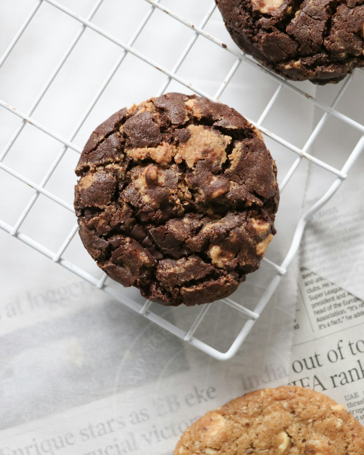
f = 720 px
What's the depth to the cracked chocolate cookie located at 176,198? 0.283 metres
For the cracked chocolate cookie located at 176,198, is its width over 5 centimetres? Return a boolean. true
